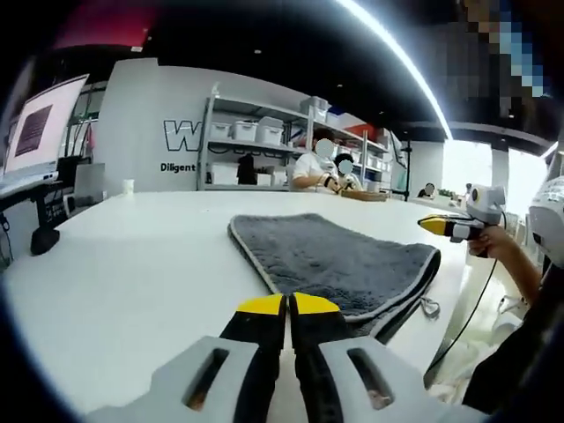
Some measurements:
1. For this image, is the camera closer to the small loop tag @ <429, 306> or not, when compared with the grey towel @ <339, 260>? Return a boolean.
True
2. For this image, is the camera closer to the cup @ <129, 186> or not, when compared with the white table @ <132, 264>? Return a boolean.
False
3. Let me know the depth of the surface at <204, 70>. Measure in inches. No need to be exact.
Roughly 84 in.
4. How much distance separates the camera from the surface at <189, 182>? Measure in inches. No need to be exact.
Roughly 98 in.
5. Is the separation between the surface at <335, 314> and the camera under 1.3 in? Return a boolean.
False
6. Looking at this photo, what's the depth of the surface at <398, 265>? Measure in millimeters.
Roughly 211 mm.
